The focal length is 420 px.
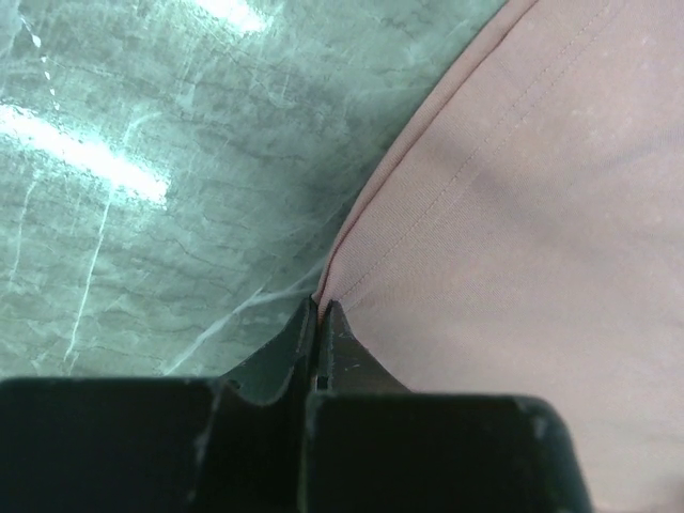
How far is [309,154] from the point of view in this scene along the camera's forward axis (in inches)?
5.81

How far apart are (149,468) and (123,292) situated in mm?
139

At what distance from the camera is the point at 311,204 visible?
0.509 feet

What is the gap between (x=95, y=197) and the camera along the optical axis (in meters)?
0.14

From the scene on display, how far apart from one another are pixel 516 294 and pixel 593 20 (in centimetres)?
10.8

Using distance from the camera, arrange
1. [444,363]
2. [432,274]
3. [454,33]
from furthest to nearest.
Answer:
[444,363], [432,274], [454,33]

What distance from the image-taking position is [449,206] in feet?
0.53

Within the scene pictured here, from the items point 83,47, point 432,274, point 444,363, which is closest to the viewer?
point 83,47

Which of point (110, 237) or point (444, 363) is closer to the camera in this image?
point (110, 237)

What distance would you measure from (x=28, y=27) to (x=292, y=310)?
4.82 inches

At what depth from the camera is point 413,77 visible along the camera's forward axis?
14.5 cm

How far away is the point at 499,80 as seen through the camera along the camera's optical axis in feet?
0.49

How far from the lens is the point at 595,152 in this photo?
16.4cm

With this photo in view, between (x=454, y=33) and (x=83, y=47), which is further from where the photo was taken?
(x=454, y=33)

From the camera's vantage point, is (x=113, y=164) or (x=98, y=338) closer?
(x=113, y=164)

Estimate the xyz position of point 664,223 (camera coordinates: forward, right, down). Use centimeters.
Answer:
(18.5, 14.5, -1.6)

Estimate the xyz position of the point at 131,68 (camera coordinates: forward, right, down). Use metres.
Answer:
(0.126, -0.063, -0.058)

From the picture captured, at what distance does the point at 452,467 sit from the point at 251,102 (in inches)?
5.16

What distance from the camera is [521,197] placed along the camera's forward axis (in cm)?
16.5

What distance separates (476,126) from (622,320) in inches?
5.10

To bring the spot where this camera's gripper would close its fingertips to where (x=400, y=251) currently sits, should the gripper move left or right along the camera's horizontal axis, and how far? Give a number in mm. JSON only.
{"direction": "right", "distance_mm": 29}

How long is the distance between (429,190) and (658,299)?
13.9 cm

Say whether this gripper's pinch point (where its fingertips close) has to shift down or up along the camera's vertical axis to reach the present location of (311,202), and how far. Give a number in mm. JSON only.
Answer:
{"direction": "up", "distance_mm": 39}

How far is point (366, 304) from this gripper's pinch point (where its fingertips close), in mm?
26

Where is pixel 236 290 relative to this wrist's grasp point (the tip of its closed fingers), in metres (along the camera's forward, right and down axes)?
(0.012, -0.034, -0.006)

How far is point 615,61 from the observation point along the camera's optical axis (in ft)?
0.50

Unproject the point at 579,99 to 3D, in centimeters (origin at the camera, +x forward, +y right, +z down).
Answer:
(15.5, 9.0, -6.0)
